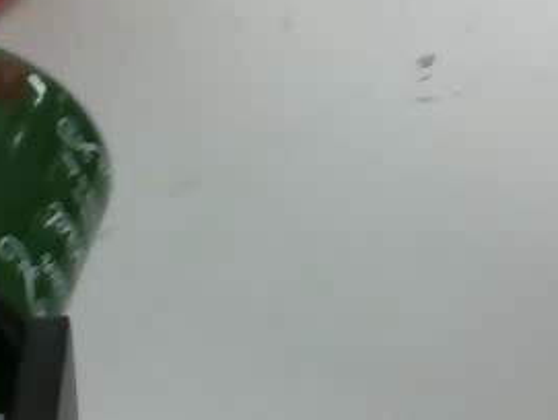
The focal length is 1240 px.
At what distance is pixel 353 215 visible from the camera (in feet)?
1.599

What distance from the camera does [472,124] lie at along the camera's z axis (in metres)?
0.532

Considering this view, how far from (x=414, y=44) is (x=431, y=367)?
0.153 m

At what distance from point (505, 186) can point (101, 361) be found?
19.1 cm

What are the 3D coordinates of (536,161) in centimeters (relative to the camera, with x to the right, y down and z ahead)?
(10.5, -2.0, 53.3)

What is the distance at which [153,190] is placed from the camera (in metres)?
0.464

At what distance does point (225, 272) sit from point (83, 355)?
0.064 meters

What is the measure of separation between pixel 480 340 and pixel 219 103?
0.135 metres

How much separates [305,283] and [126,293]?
0.069 meters

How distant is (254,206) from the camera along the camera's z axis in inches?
18.70

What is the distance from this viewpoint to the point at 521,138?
21.14 inches

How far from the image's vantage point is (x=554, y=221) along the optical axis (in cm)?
52.0

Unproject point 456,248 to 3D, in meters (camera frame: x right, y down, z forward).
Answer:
(0.068, 0.015, 0.495)

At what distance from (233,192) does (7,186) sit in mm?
181

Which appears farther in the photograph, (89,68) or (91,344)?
(89,68)

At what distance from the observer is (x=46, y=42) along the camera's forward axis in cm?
48.5

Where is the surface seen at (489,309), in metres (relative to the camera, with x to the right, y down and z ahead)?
(0.079, 0.038, 0.486)

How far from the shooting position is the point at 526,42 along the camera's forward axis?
56.7 cm

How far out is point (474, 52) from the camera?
55.4 cm
